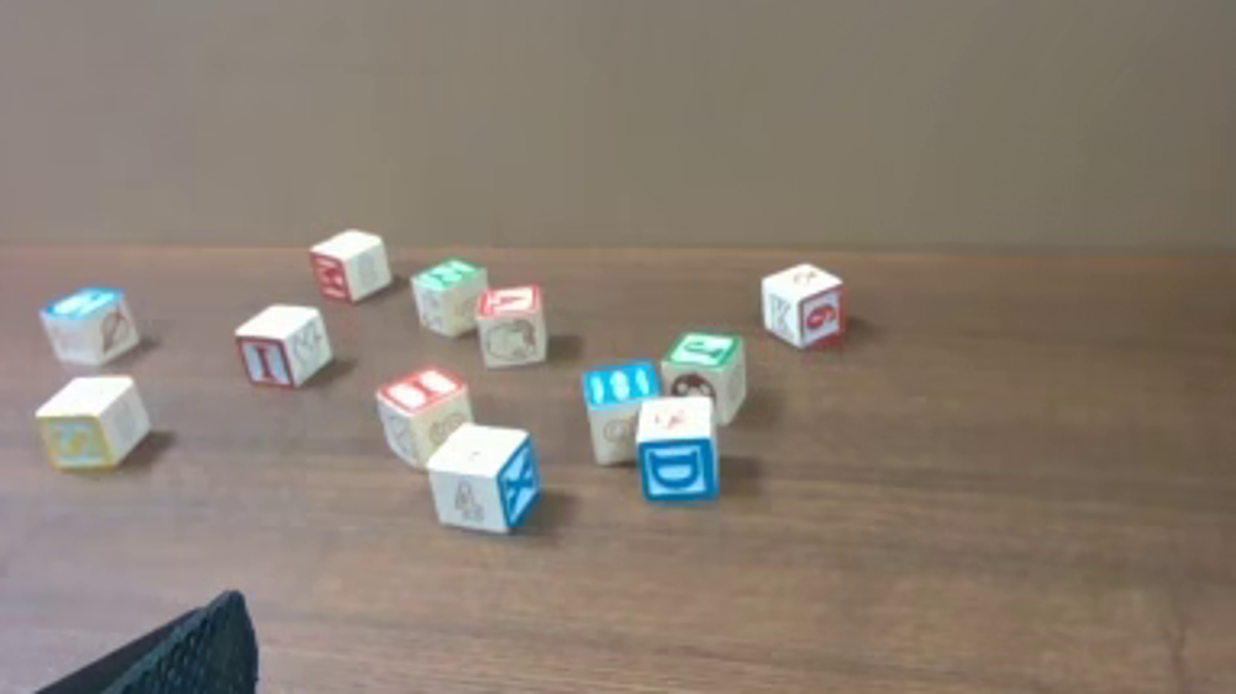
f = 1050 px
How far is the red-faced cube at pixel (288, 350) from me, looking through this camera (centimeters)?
51.6 centimeters
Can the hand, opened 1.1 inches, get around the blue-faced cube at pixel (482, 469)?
Nope
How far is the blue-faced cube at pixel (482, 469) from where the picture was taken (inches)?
15.6 inches
